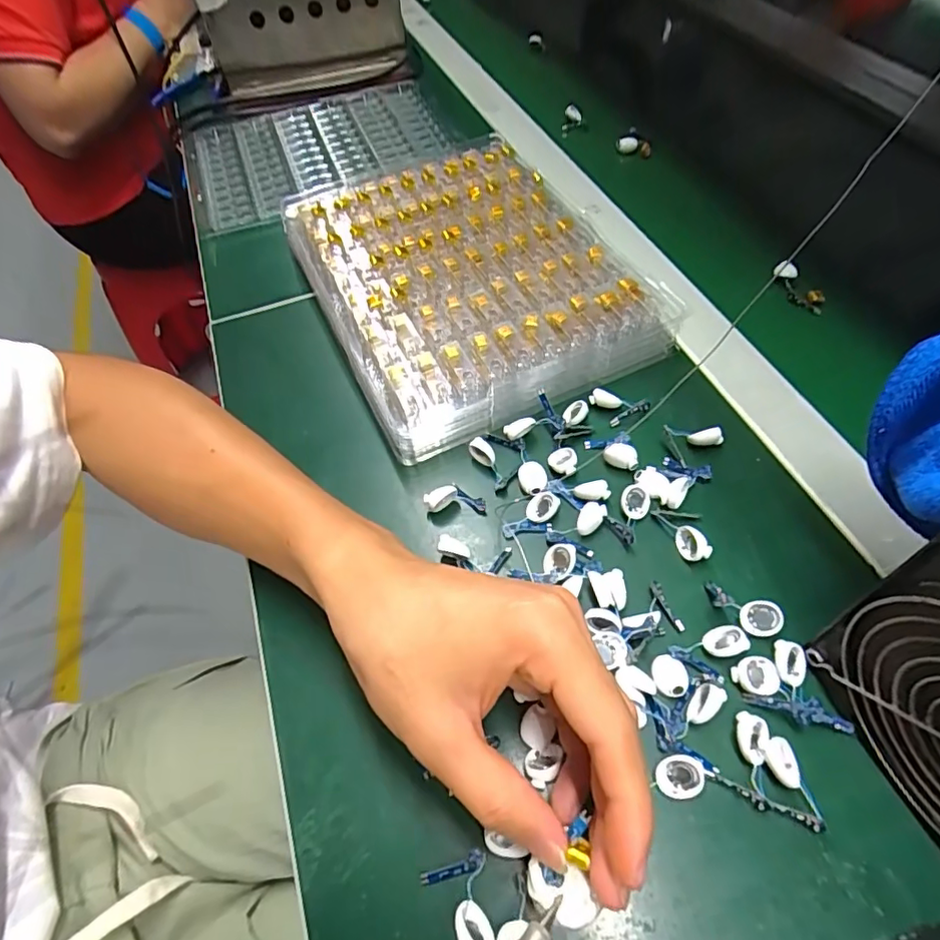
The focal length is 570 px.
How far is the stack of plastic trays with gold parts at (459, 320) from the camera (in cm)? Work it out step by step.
Endpoints: (377, 422), (673, 294)
Physical size ≈ 22.5 cm
Size in pixels = √((673 - 377)² + (422 - 294)²) = 322 px
Depth = focal length · physical size / size in pixels = 570 · 22.5 / 322 = 39.8 cm
